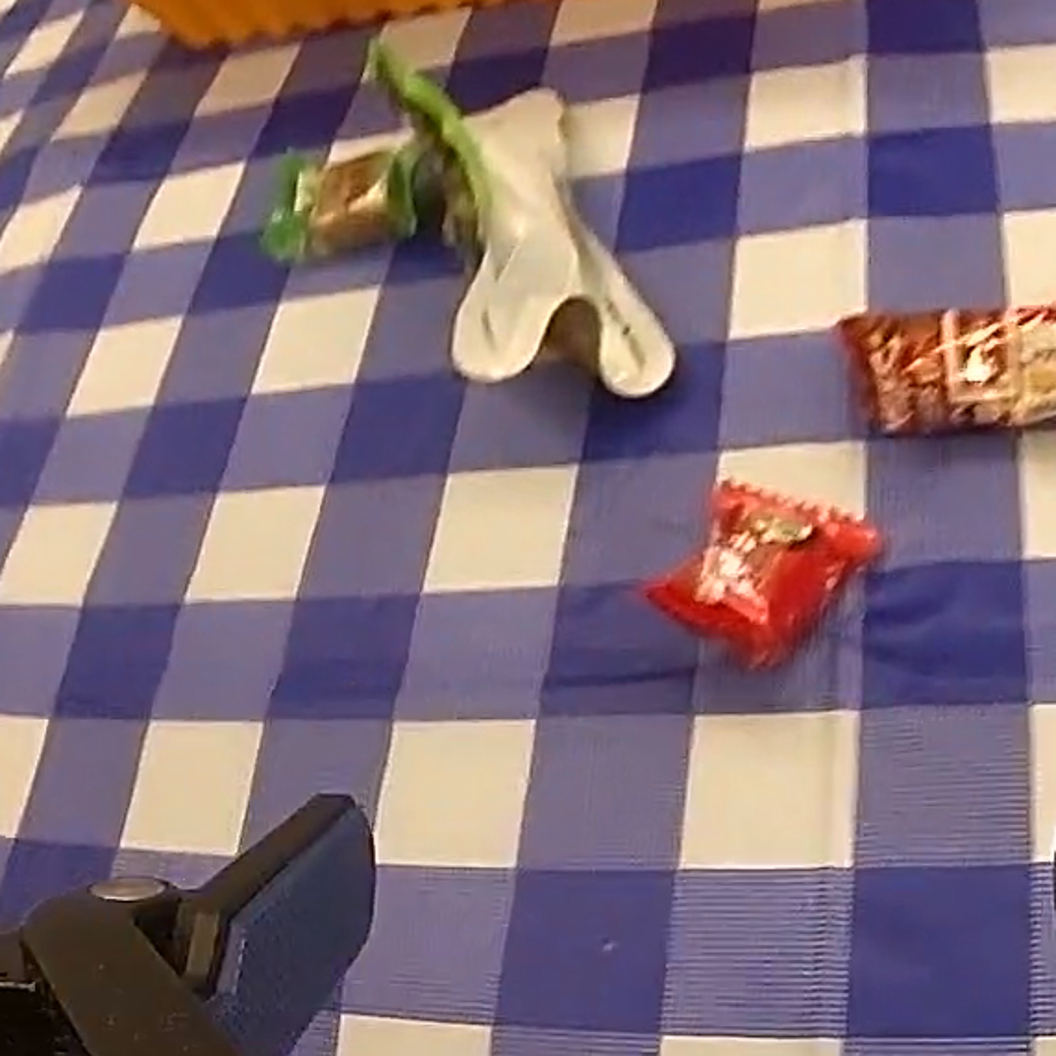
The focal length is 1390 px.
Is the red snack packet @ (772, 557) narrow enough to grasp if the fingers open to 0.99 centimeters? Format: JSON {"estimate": false}
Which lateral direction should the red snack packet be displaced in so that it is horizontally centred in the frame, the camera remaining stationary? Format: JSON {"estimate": "left"}
